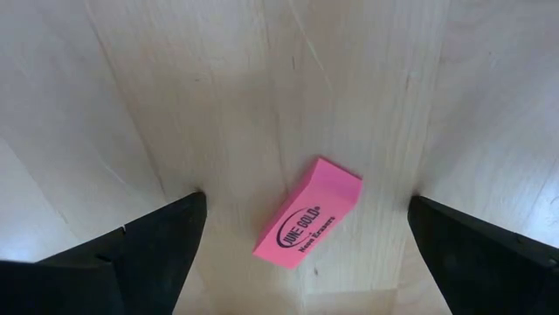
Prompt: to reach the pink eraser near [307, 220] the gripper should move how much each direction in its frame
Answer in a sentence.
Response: Expressed in the hand's own frame, the displacement to the pink eraser near [307, 220] is 0.0 inches to the left, 0.1 inches down and 0.2 inches back.

